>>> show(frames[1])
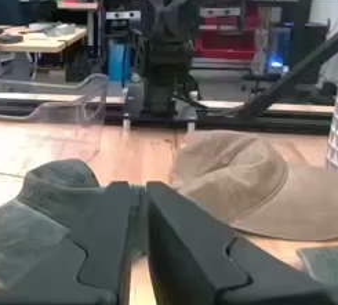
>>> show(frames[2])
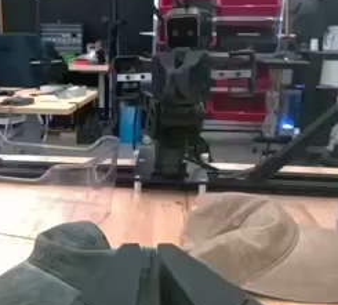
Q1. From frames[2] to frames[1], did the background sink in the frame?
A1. no

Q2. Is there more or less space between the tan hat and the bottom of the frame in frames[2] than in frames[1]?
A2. less

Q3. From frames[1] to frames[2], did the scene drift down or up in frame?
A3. down

